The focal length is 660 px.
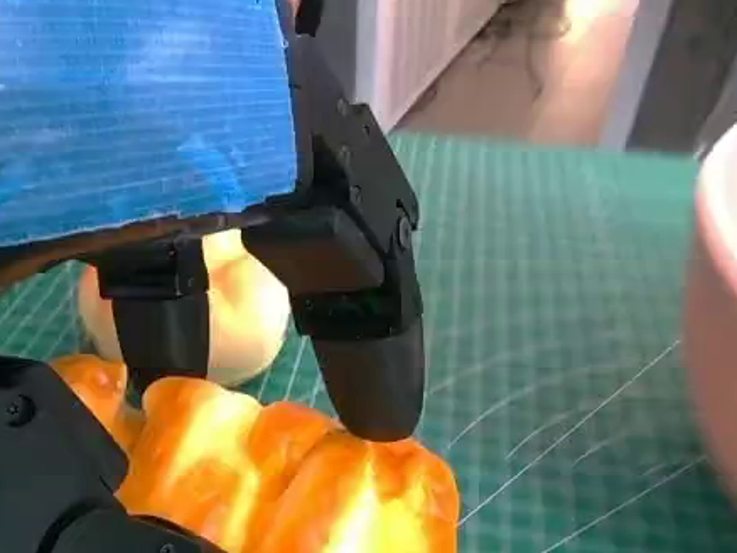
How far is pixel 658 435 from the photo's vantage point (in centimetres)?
23.2

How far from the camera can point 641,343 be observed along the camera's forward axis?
270mm

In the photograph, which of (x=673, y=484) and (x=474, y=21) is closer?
(x=673, y=484)

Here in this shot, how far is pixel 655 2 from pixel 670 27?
2.42 inches

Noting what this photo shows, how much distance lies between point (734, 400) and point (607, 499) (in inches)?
2.81

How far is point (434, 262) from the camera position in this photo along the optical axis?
1.002ft

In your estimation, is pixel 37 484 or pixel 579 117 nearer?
pixel 37 484

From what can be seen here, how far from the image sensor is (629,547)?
0.649ft

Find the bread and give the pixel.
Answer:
[302, 535]

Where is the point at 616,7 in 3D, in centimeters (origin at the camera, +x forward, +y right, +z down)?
(301.4, 105.2, -114.8)

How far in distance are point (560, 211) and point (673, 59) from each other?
50.89 inches

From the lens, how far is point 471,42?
260.1 centimetres

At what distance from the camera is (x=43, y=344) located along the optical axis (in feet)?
0.814

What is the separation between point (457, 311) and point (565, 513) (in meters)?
0.097

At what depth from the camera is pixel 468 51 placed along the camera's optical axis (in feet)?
8.378

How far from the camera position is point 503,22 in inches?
110.75

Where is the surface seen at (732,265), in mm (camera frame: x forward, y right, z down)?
(148, 77, -2)

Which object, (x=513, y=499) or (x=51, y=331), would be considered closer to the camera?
(x=513, y=499)
